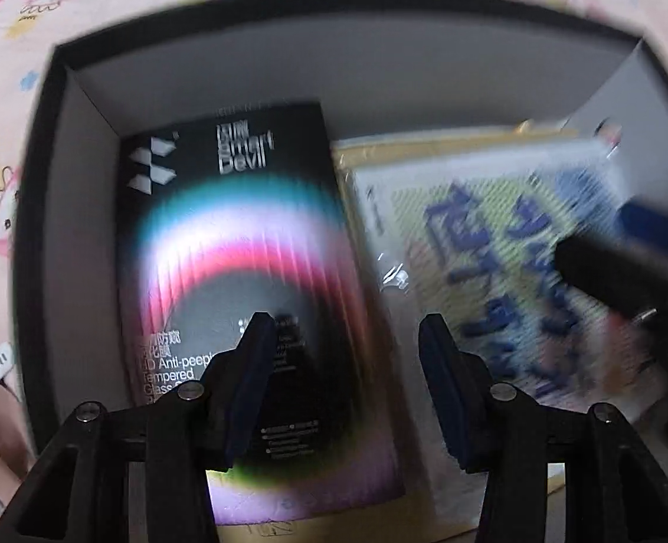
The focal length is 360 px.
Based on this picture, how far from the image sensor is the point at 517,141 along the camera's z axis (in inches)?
6.62

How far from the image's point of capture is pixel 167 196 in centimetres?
14.3

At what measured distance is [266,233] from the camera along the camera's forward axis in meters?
0.143

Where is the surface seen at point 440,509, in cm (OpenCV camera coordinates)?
(4.5, 10.7, 13.0)

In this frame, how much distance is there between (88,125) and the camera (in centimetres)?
11.3

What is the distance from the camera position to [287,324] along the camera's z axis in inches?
5.43

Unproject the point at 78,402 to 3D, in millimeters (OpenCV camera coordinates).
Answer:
(-81, 45, 90)

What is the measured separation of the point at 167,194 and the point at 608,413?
17.1cm

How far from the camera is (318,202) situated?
14.7 centimetres

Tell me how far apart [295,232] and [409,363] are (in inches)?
2.77

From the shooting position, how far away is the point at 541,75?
0.151 meters

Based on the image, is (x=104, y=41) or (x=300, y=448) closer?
(x=104, y=41)

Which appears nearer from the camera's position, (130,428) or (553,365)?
(130,428)

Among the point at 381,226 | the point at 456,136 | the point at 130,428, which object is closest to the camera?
the point at 130,428

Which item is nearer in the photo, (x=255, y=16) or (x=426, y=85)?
(x=255, y=16)

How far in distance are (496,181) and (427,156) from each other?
0.037 m

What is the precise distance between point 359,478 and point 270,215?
113 millimetres

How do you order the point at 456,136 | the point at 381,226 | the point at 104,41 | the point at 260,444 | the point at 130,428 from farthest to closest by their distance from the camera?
the point at 456,136 → the point at 381,226 → the point at 260,444 → the point at 104,41 → the point at 130,428

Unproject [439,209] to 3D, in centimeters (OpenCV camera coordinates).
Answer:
(4.7, -2.7, 15.5)

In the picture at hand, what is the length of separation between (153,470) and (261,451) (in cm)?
8.3

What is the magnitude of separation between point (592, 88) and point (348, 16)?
17.3 cm

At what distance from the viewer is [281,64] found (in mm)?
126

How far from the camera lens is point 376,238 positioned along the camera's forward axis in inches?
5.92
